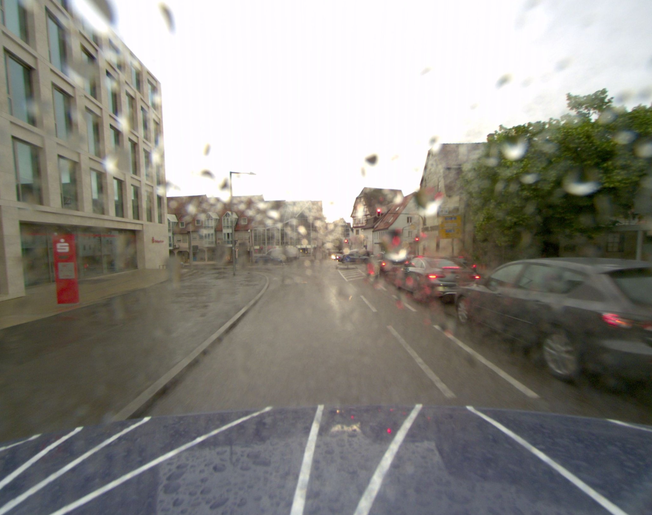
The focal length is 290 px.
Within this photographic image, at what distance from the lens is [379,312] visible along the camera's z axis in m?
7.85

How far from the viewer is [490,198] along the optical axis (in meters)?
18.7

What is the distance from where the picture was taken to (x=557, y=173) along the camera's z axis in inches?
604

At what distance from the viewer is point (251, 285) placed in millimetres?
15264

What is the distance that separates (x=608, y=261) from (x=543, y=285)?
91.8 feet

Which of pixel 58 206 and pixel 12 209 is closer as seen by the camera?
pixel 12 209

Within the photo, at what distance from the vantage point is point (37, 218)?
1388 cm

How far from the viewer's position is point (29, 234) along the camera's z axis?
15064 mm

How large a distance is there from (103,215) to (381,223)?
5315 centimetres

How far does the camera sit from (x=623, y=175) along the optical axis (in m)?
14.1

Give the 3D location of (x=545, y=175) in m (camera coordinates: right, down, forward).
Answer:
(11.67, -4.34, 15.68)

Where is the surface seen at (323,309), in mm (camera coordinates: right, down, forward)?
(-87, 1555, 8573)

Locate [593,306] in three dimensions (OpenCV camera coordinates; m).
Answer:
(2.89, 0.53, 3.19)

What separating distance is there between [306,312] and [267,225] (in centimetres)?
4750

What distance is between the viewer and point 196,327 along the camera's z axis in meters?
6.62

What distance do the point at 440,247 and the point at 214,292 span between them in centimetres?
2445

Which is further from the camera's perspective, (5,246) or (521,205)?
(521,205)

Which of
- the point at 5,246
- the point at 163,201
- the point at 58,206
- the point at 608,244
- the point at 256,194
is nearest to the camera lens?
the point at 5,246

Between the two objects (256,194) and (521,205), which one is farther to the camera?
(256,194)

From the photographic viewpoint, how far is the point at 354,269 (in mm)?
26443

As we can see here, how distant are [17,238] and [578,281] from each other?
1910 centimetres

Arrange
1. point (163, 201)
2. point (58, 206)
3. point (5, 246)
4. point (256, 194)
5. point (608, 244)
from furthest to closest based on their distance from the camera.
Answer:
point (256, 194), point (163, 201), point (608, 244), point (58, 206), point (5, 246)

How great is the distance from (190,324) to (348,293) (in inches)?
262
